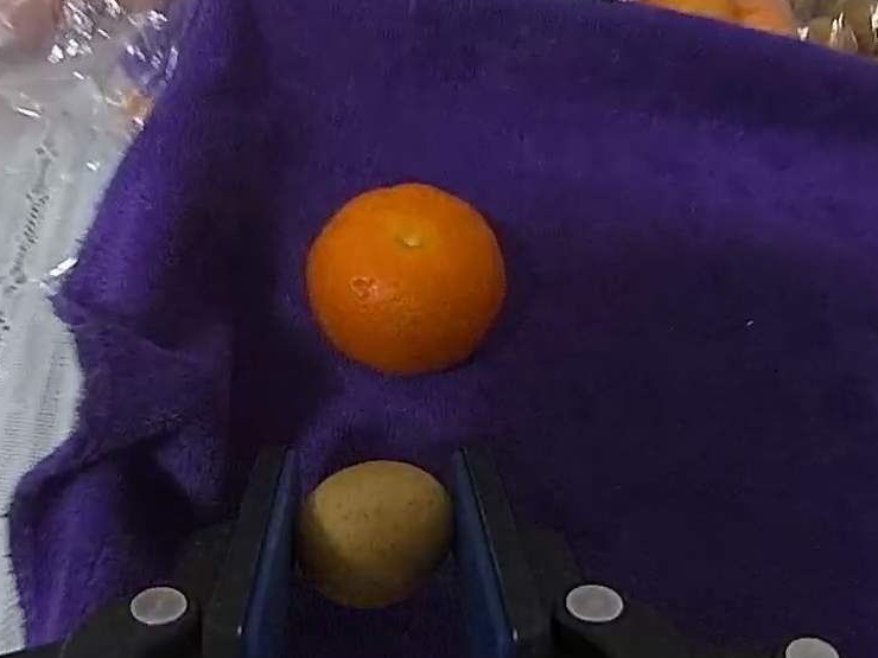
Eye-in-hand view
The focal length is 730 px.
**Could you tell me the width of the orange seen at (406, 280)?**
Close to 3.9 centimetres.

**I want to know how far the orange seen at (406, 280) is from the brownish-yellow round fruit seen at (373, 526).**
Around 4.8 centimetres.

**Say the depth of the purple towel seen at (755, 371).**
That's 16.3 centimetres.

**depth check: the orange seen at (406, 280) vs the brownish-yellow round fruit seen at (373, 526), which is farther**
I think the orange.

